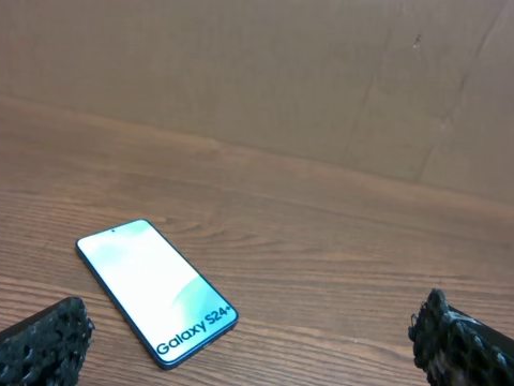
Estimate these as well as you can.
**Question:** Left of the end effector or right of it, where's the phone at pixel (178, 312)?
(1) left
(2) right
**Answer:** (1)

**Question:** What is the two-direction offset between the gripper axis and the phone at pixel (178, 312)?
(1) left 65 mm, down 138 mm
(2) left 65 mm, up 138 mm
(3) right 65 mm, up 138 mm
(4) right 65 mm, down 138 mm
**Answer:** (1)

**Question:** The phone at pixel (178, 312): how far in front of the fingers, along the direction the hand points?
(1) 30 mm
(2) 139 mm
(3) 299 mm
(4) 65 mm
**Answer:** (2)

